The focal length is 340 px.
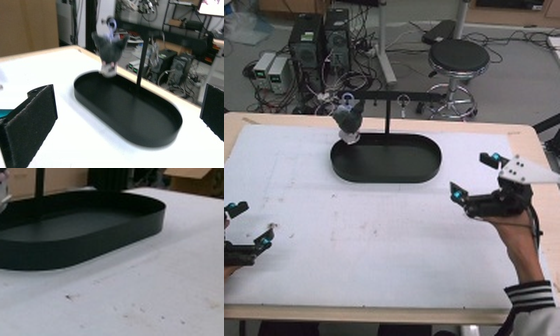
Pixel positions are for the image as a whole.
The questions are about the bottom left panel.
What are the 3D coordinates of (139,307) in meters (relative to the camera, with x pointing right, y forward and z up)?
(0.020, 0.276, -0.044)

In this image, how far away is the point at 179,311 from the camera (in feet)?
0.909

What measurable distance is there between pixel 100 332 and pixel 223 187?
2.413m

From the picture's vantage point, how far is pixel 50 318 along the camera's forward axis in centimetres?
24.4

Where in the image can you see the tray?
[69,230]

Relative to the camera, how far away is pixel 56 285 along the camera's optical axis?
0.294m

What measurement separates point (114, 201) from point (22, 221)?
0.167 meters

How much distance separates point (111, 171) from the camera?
225.5cm

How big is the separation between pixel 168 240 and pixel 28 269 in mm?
200

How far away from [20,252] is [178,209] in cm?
36.4

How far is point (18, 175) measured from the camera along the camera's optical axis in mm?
2876

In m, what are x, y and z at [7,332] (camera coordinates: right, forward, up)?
(-0.071, 0.220, -0.055)

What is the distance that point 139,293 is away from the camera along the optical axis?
0.983ft

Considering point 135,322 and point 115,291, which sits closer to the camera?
point 135,322

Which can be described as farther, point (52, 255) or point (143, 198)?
point (143, 198)

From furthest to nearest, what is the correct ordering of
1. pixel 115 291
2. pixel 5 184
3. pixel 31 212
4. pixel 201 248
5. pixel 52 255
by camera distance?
pixel 31 212
pixel 201 248
pixel 5 184
pixel 52 255
pixel 115 291

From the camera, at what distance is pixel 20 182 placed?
2.925 meters

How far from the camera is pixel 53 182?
10.695 feet
